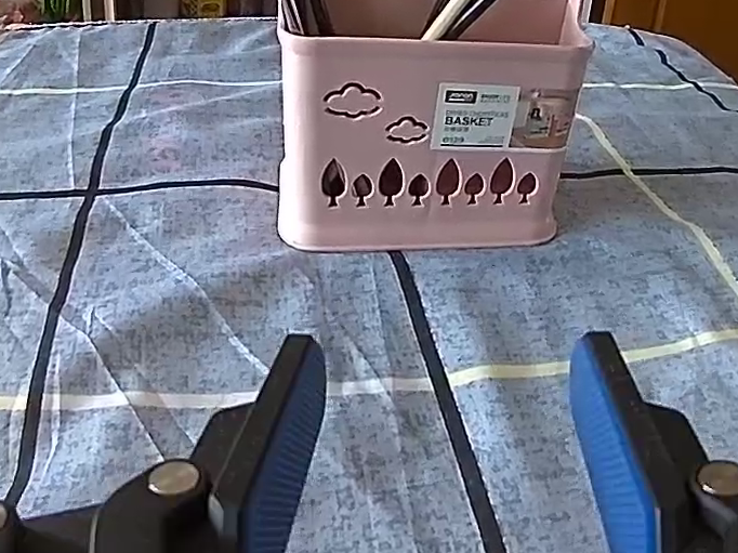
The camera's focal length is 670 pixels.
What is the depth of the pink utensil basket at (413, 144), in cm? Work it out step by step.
Physical span ~ 13.8 cm
Edge pixels: (282, 91), (578, 92)
Span in the image = sqrt((578 - 282)**2 + (92 - 91)**2) = 296 px
Depth = focal length * physical span / span in the image = 670 * 13.8 / 296 = 31.2 cm
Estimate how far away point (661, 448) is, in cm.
8.1
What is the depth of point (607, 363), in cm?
10.3
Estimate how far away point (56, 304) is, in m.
0.259
